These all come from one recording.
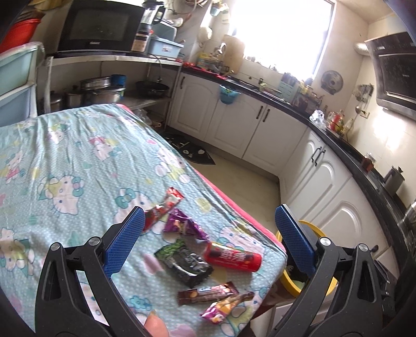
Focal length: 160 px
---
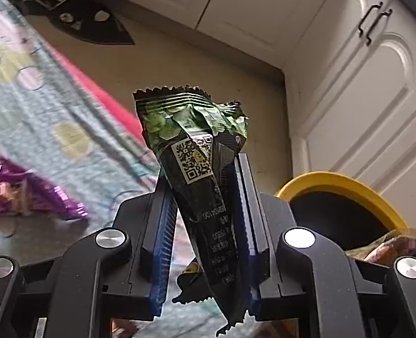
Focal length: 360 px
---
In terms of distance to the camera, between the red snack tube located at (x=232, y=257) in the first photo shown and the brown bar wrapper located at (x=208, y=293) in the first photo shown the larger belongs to the red snack tube.
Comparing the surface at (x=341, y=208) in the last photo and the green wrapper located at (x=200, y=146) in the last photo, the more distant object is the surface at (x=341, y=208) in the last photo.
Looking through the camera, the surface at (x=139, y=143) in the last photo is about 310 mm away.
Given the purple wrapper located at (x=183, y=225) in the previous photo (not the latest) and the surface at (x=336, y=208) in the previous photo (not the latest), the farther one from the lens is the surface at (x=336, y=208) in the previous photo (not the latest).
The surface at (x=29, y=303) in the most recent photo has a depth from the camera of 71 mm.
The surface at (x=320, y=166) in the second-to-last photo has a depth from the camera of 802 mm.
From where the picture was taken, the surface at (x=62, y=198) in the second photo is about 233 mm away.
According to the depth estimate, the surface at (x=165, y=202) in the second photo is 103 mm from the camera.
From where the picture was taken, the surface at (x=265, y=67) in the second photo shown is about 1535 mm away.
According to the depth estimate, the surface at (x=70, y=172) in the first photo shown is 243 mm from the camera.
